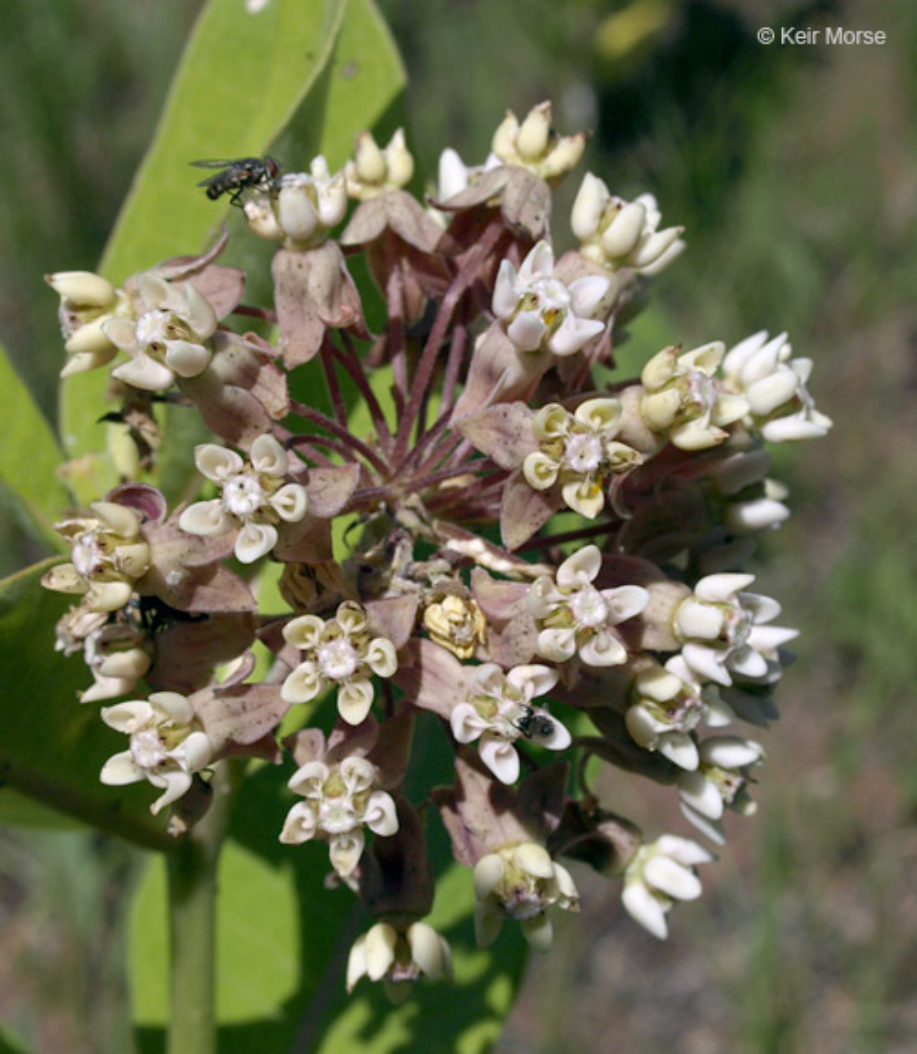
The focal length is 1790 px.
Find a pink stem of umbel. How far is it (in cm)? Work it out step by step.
Location: (440, 335)
Edges: (394, 460), (493, 224)
Apparent size = sqrt((493 - 394)^2 + (460 - 224)^2) = 256 px
Physical size: about 2.2 cm
Depth = focal length * physical size / apparent size = 1790 * 2.2 / 256 = 15.4 cm
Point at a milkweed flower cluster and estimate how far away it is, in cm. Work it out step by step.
Location: (434, 537)
Edges: (310, 163), (573, 910)
Apparent size = sqrt((573 - 310)^2 + (910 - 163)^2) = 792 px
Physical size: about 6.3 cm
Depth = focal length * physical size / apparent size = 1790 * 6.3 / 792 = 14.2 cm
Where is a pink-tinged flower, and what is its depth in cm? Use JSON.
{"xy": [246, 496], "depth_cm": 13.2}
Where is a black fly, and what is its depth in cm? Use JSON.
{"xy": [238, 176], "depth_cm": 14.8}
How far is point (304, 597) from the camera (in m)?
0.139
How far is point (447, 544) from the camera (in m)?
0.144
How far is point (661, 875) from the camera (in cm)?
15.5
